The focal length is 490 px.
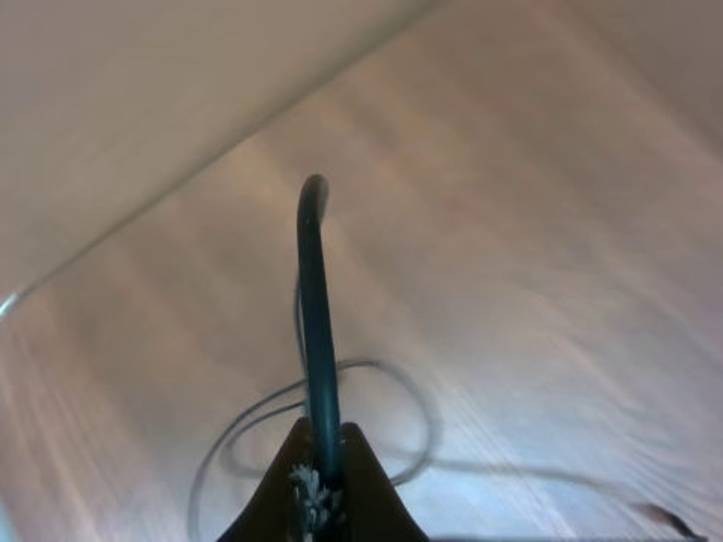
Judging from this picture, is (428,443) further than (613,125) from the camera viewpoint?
No

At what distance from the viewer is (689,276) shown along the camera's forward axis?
0.511 meters

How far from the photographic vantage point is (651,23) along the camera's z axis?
51.6 cm

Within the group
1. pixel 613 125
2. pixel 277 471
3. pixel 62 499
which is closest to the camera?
pixel 277 471

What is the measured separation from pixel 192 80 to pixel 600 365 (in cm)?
47.2

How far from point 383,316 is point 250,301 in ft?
0.452

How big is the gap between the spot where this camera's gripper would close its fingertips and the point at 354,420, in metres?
0.395

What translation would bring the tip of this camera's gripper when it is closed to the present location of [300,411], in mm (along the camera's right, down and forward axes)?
(-54, 104, 381)

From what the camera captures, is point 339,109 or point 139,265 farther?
point 339,109

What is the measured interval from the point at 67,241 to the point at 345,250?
11.40 inches

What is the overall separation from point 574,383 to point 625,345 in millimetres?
65

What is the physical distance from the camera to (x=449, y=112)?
0.560 meters

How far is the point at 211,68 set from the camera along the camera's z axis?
1.444 ft

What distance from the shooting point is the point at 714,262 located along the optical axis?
20.27 inches

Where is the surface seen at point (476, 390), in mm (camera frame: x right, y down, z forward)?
(111, 116, 482)

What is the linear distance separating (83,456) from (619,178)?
62.4cm

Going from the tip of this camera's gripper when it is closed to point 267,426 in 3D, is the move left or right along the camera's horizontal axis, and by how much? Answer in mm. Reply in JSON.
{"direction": "left", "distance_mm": 86}

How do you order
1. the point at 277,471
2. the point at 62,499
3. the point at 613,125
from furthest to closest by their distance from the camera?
the point at 613,125, the point at 62,499, the point at 277,471

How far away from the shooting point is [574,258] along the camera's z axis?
0.516 m

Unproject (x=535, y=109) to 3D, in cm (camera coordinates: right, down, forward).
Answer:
(19.5, -18.2, 56.0)

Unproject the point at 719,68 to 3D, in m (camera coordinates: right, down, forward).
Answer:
(0.346, -0.196, 0.489)

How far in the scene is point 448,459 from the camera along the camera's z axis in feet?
1.526

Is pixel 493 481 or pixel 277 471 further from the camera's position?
pixel 493 481

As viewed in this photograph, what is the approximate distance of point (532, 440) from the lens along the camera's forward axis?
0.470m

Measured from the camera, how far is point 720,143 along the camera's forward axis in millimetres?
530

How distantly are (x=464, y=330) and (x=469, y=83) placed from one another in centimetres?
28.5

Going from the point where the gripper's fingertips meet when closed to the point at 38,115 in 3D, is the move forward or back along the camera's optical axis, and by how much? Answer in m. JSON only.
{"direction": "forward", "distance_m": 0.258}
